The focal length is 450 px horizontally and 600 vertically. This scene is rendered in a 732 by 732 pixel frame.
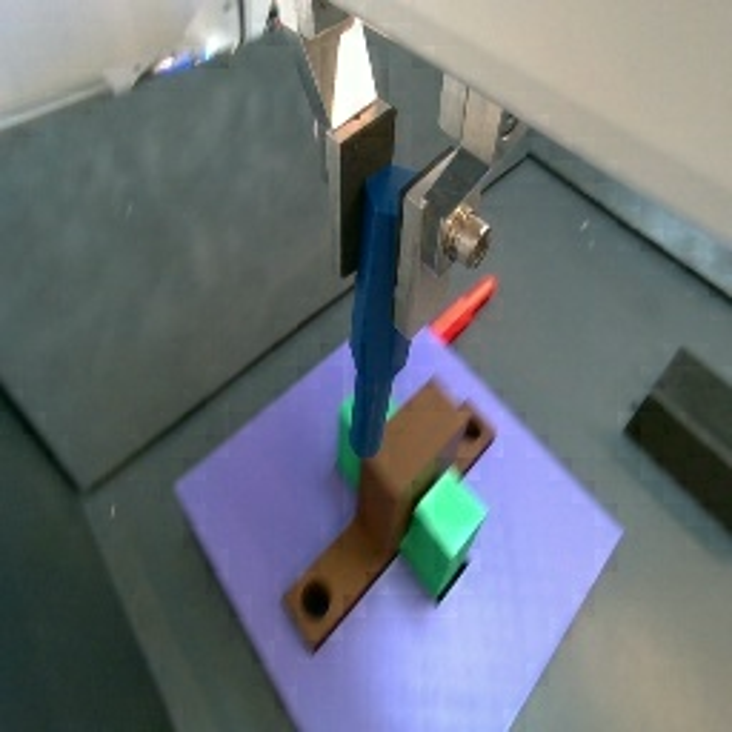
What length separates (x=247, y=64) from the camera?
0.419 m

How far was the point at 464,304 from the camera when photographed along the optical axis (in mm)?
473

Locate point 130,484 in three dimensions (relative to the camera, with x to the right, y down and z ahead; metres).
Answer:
(-0.192, 0.073, 0.376)

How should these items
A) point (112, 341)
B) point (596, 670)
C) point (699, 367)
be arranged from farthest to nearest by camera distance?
point (699, 367) > point (112, 341) > point (596, 670)

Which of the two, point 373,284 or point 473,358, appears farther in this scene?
point 473,358

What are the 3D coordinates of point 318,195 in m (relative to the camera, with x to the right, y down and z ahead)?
(-0.040, -0.136, 0.468)

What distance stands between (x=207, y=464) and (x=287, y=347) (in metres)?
0.152

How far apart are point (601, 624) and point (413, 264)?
0.328 m

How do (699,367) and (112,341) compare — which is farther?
(699,367)

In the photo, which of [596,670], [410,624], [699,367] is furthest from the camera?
[699,367]

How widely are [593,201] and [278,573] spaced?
55.5 cm

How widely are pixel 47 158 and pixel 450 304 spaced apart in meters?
0.383

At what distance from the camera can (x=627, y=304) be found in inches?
20.26

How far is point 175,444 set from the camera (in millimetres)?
396

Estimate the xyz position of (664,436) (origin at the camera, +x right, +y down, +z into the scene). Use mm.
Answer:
(275, 45, 396)

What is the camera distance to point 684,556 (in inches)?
14.59

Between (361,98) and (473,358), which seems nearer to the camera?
(361,98)

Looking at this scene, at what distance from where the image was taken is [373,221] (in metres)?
0.129

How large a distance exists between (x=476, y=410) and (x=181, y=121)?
313 mm

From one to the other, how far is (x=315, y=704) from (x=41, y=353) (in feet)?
0.933

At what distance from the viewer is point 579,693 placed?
0.317m

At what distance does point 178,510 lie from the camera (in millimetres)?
367

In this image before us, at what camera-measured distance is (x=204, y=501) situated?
1.029 feet
